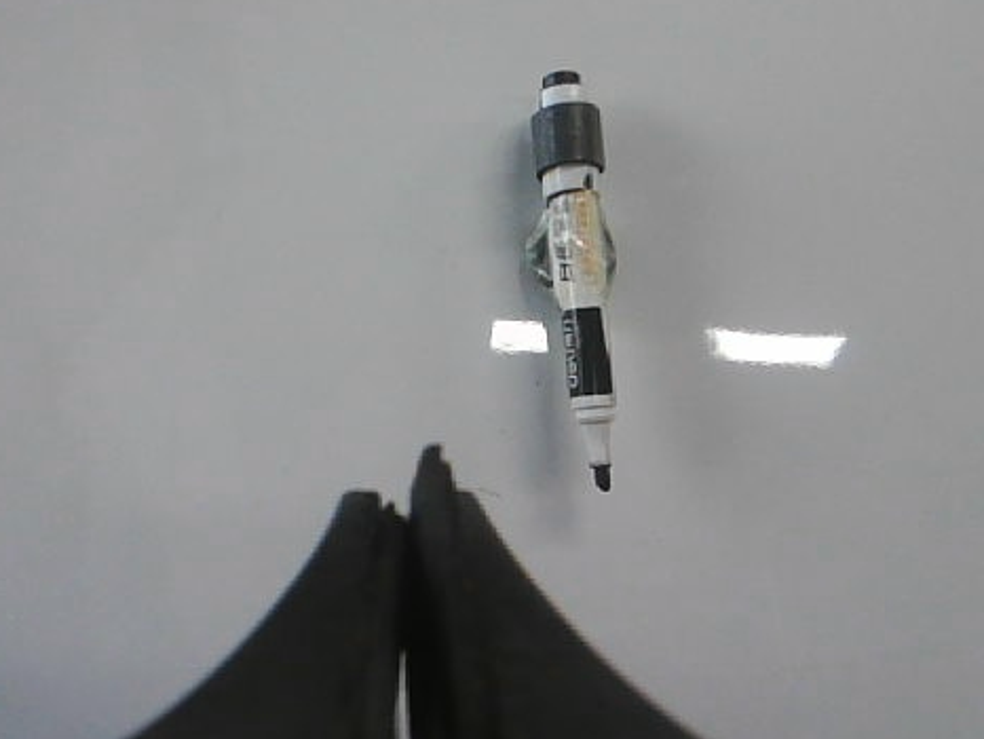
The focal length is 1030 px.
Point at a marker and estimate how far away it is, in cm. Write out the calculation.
Location: (569, 250)
Opposite edges: (551, 75), (596, 484)
Span in pixels = √((596 − 551)² + (484 − 75)²) = 411 px
Physical span ≈ 13.8 cm
Distance from the camera = focal length × physical span / span in pixels = 1030 × 13.8 / 411 = 34.6 cm
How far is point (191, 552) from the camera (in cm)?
35.3
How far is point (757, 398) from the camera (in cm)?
36.0
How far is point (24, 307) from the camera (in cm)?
36.1
